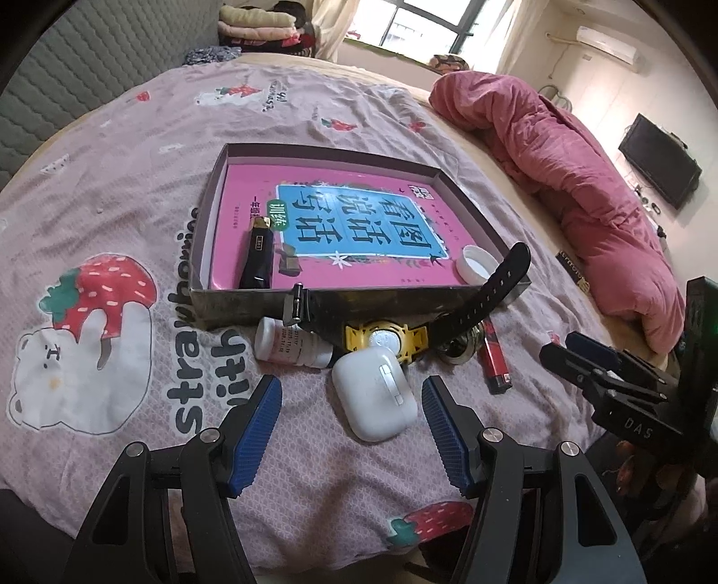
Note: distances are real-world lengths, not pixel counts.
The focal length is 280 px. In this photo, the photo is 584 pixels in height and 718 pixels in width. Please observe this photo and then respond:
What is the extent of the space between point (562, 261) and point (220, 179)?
59.4cm

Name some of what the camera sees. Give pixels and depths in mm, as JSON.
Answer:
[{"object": "box", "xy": [340, 309], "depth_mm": 191}, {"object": "earbud case", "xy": [374, 393], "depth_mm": 161}]

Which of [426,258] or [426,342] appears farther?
[426,258]

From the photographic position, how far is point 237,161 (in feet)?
0.906

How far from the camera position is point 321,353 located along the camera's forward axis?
172mm

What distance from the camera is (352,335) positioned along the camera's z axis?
0.628ft

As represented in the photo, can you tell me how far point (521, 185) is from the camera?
25.93 inches

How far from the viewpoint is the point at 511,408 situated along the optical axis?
7.79 inches

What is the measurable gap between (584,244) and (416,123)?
50.4 cm

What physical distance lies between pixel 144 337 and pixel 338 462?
14.2cm

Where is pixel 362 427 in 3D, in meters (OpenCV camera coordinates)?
(0.005, 0.071, 0.154)

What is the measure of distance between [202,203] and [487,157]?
2.767 ft

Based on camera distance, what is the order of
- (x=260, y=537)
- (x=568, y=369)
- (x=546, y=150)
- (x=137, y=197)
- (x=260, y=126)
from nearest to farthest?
(x=260, y=537)
(x=568, y=369)
(x=137, y=197)
(x=260, y=126)
(x=546, y=150)

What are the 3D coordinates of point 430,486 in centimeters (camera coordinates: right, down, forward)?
(5.0, 11.7, 15.0)

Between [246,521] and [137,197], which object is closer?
[246,521]

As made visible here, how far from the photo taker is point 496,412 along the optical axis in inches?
7.57

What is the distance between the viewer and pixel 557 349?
153 mm

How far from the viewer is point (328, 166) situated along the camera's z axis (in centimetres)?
32.0
